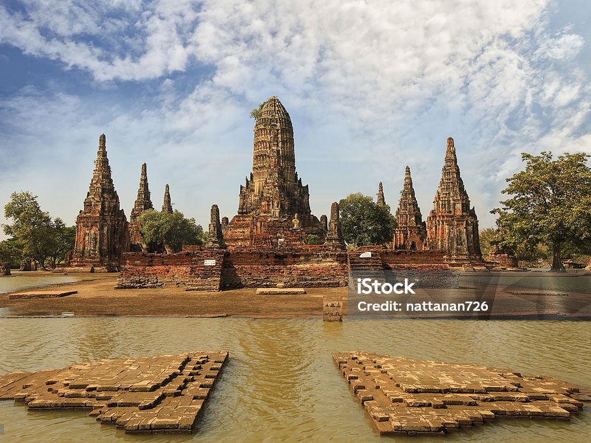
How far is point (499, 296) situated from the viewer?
49.0ft

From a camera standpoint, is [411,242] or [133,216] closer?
[411,242]

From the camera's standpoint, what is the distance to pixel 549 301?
43.1 ft

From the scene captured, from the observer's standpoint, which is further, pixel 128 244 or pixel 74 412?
pixel 128 244

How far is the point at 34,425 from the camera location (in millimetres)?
4122

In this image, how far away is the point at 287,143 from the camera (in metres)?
51.6

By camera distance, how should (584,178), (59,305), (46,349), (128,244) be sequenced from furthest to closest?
(128,244), (584,178), (59,305), (46,349)

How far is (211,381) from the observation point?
5188 mm

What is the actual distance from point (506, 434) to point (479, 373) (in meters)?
1.29

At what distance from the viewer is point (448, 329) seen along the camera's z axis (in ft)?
28.9

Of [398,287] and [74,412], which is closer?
[74,412]

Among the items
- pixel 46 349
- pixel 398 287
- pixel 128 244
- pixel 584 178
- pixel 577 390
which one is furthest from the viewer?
pixel 128 244

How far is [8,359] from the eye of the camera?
6.48 metres

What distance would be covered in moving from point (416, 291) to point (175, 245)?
43.7m

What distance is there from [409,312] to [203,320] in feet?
15.9

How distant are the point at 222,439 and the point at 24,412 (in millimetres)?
2153

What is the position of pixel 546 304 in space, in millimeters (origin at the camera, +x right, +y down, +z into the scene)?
(6898, 2286, 12484)

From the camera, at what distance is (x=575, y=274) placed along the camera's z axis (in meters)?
26.6

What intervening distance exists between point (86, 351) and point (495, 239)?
3142 centimetres

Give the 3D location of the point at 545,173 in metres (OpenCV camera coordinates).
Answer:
(12.90, -2.48, 23.47)

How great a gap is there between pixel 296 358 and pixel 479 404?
2779 mm

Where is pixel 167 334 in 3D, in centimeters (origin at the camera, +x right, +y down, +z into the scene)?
(-241, 211, 829)

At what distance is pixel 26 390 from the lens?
4.88 m
